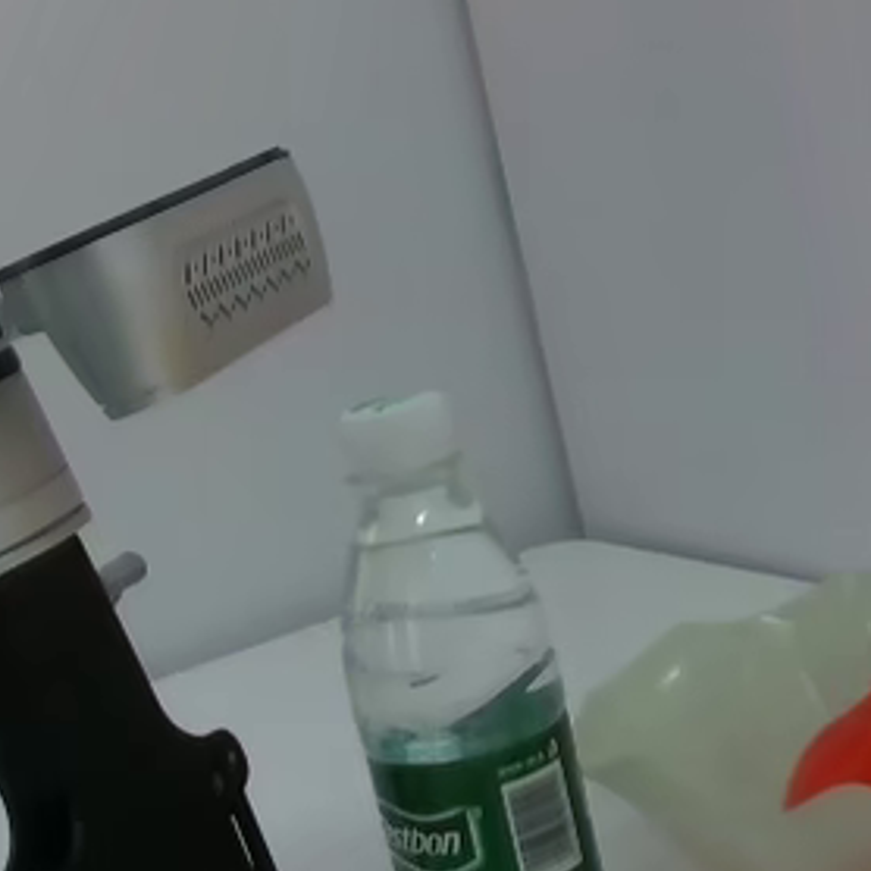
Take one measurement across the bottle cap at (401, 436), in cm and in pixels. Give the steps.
True size ≈ 3.0 cm
Edges: (347, 450), (453, 423)
Size in pixels = √((453 - 347)² + (450 - 423)²) = 109 px
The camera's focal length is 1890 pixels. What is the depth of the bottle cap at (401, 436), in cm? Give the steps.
Distance = focal length × true size / size in pixels = 1890 × 3.0 / 109 = 52.0 cm
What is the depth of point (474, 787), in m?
0.52
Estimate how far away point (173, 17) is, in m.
0.96
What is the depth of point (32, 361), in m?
0.95
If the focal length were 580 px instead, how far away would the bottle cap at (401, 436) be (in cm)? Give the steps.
Distance = focal length × true size / size in pixels = 580 × 3.0 / 109 = 16.0 cm
